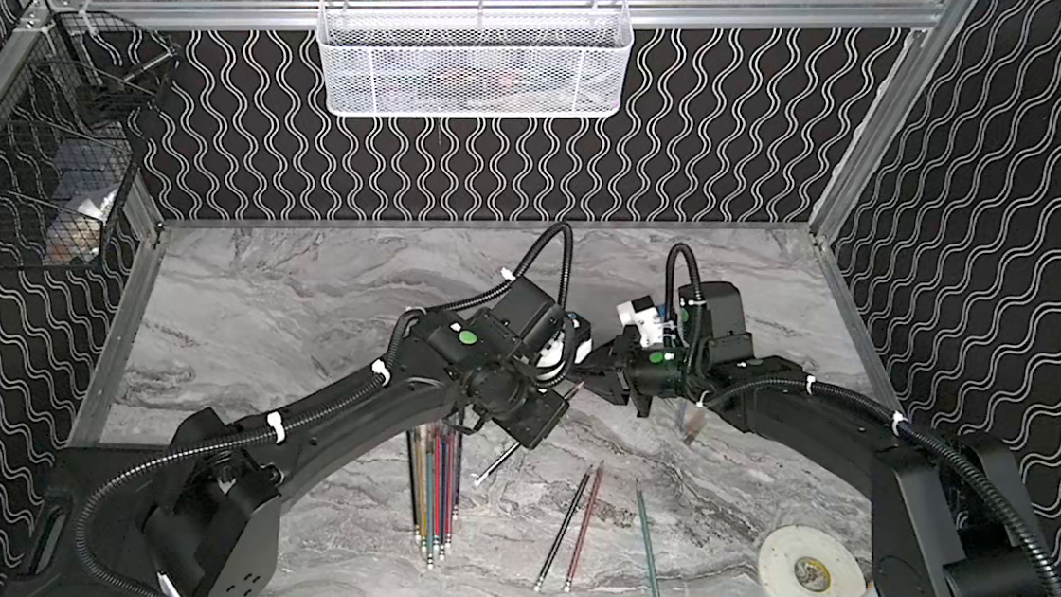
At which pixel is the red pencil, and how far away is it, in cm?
(602, 471), 94.9 cm
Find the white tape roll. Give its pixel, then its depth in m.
(807, 571), 0.863 m
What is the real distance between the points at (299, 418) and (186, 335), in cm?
65.3
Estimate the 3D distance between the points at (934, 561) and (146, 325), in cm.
101.7
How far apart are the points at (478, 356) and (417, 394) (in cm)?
6.9
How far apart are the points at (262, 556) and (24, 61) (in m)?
0.712
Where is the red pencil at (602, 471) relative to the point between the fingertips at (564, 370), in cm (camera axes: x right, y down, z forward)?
6.1, 14.1, 6.2
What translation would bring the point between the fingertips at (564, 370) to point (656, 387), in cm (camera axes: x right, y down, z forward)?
9.0, 0.9, -8.7
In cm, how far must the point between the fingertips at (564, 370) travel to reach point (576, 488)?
16.6
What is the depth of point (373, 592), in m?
0.850
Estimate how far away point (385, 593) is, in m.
0.852
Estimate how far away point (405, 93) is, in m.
0.913
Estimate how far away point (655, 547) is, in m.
0.885
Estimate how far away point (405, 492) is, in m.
0.927
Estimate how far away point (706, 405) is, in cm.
71.9
